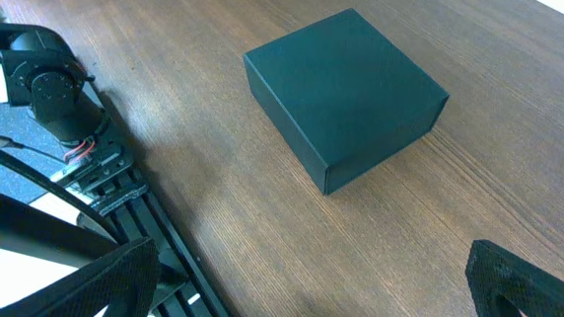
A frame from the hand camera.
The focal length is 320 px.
In the direction the fingers point, how far is the box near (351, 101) ahead of the jaws, in mm? Format: JSON
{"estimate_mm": 298}

Looking at this frame, should the TCP go left to align with the box? Format: JSON
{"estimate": false}

